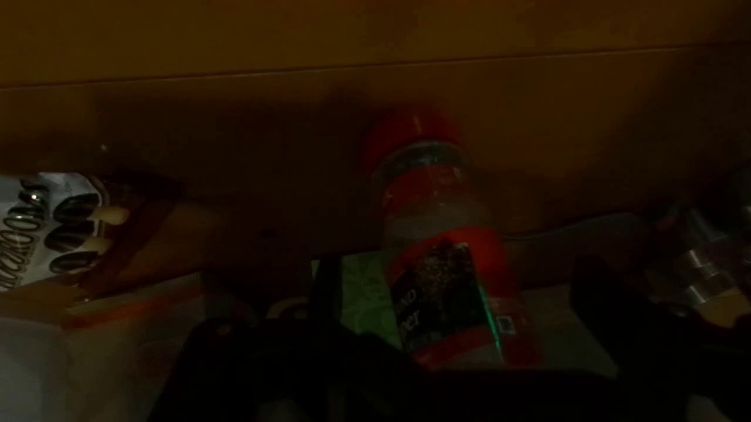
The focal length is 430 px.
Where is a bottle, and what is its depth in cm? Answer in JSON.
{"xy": [462, 321], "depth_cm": 15.1}
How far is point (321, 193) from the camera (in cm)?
25.3
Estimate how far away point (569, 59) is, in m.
0.199
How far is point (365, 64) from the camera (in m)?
0.181
